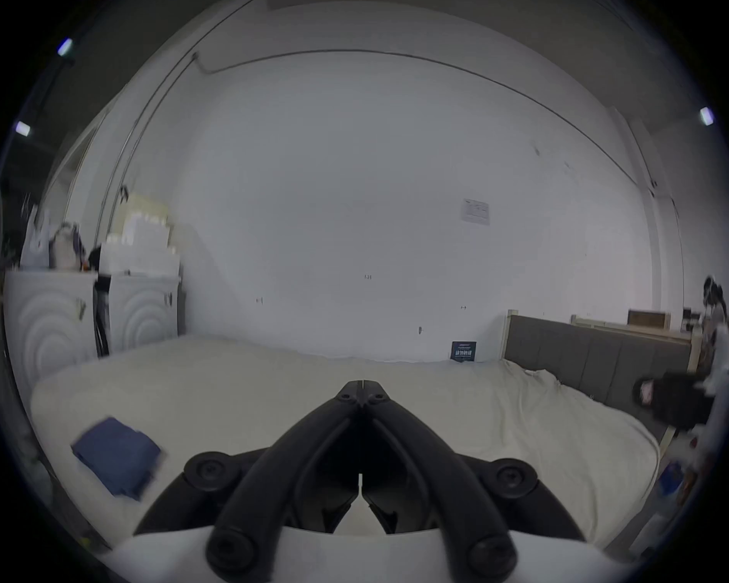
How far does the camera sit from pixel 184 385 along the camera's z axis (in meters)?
0.524

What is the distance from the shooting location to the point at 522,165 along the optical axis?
1274 mm

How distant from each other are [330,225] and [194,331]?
1207 mm

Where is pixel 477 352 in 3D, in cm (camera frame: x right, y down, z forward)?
(73.7, 39.7, 127.2)

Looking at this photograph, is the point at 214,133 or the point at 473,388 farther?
the point at 214,133

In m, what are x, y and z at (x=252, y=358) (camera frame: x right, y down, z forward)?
(-0.531, 0.318, 0.917)

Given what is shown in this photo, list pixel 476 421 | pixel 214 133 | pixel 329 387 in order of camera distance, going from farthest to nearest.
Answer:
pixel 214 133 → pixel 329 387 → pixel 476 421

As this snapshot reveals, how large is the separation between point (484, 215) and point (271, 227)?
4.562 feet

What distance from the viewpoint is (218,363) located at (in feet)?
2.526

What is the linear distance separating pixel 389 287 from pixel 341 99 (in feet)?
4.898

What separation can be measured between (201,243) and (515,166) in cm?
242.5

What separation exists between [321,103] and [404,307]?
1.637 metres

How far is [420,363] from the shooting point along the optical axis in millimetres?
1140

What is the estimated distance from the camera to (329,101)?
124.9cm

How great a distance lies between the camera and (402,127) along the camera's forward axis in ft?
4.132

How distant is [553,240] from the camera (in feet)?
4.230

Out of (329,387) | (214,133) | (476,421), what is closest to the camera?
(476,421)

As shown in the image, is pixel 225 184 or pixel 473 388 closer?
pixel 473 388

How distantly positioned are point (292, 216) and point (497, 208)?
1.382 metres

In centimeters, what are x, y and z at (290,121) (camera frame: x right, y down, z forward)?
(-55.5, -126.7, 124.3)

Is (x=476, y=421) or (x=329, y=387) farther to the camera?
(x=329, y=387)

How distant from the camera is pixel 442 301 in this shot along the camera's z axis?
1.269 meters

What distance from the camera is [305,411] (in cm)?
57.1
